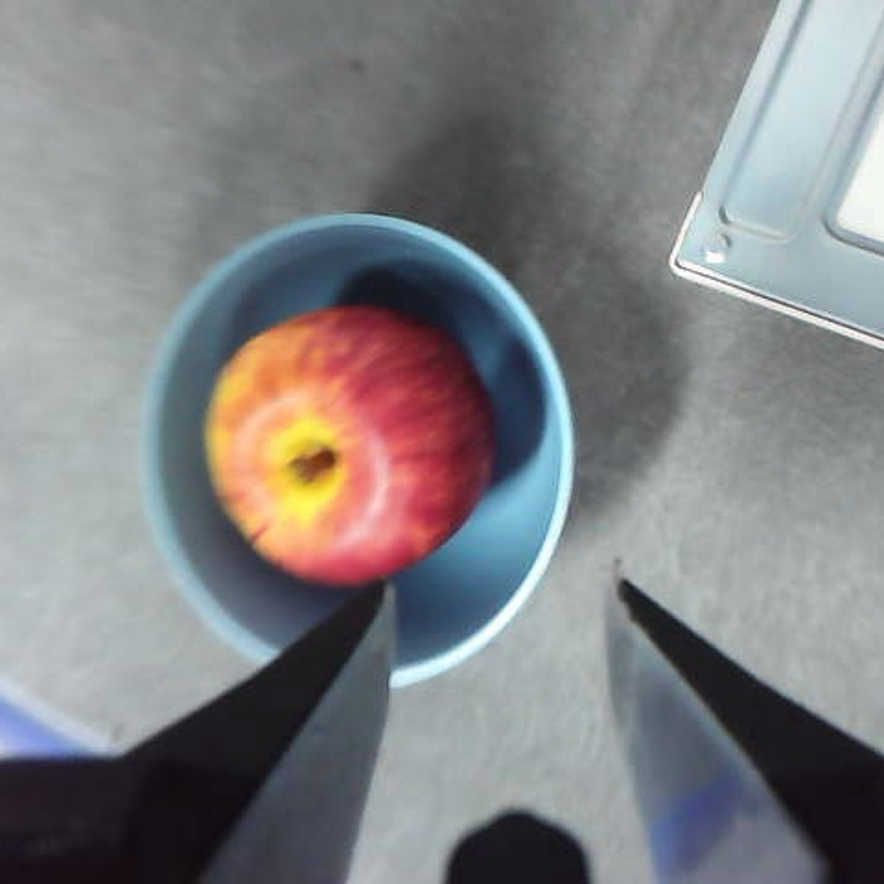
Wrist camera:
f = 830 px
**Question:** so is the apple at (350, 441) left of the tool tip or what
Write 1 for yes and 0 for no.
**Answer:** 1

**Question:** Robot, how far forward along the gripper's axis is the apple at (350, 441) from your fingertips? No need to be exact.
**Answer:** 3 in

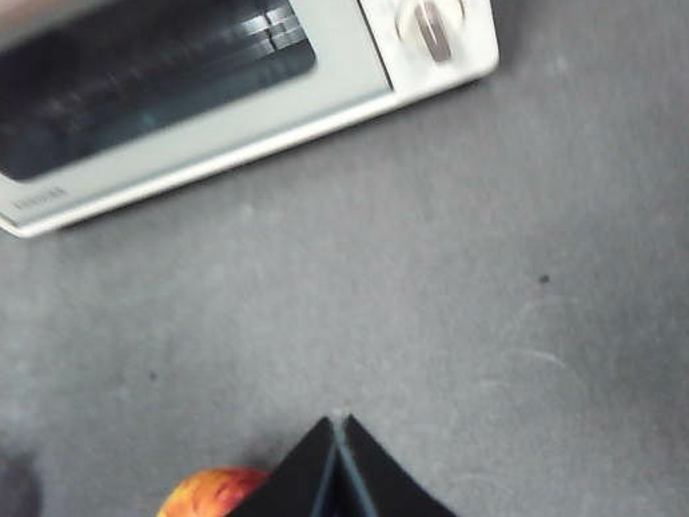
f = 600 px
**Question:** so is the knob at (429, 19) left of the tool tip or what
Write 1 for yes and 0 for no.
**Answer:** 0

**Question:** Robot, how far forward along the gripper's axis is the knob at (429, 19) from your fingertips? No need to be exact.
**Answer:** 9 in

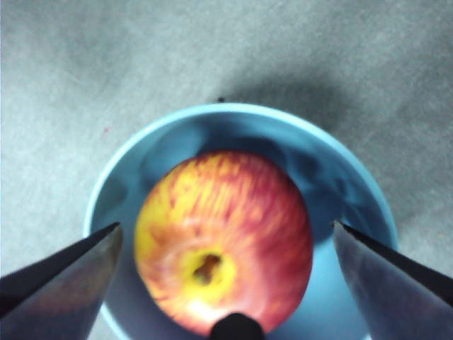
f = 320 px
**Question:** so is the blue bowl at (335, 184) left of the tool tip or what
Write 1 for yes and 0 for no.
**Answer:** 0

